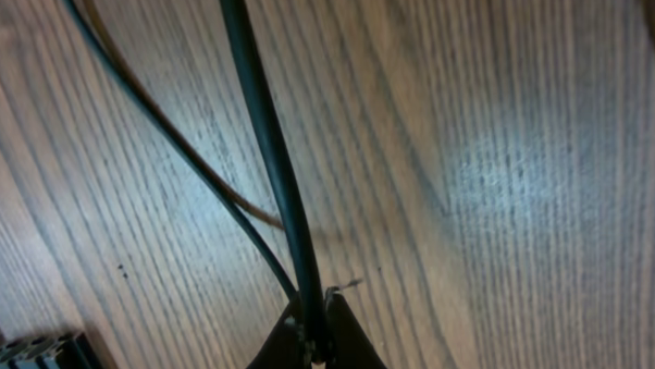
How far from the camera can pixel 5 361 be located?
0.614ft

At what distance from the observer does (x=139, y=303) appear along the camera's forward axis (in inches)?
7.14

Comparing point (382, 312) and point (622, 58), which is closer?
point (622, 58)

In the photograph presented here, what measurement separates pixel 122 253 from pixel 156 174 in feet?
0.159

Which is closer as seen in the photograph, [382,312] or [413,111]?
[413,111]

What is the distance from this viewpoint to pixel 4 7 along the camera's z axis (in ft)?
0.474

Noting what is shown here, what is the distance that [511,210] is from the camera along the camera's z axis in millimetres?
137

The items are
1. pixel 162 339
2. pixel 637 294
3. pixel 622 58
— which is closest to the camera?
pixel 622 58

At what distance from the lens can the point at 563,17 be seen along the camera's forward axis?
116 millimetres

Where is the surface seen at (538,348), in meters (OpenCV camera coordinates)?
(0.091, 0.071, 0.153)

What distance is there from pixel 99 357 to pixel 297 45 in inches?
8.02

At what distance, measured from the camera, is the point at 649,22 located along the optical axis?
0.112 m

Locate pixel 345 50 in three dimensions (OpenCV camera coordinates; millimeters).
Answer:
(7, -49, 129)

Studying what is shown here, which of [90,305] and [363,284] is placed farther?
[90,305]

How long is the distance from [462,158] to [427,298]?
0.064m

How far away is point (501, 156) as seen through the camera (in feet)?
0.431

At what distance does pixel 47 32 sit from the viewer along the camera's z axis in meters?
0.145

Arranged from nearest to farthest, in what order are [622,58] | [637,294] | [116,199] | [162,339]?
[622,58], [637,294], [116,199], [162,339]

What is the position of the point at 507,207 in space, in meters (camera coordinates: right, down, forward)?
(0.069, 0.009, 0.137)

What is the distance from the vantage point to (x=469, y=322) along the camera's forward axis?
0.507ft

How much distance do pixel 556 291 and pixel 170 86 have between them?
0.179m

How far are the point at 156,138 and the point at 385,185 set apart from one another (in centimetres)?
10.0

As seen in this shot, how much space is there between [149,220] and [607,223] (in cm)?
19.2
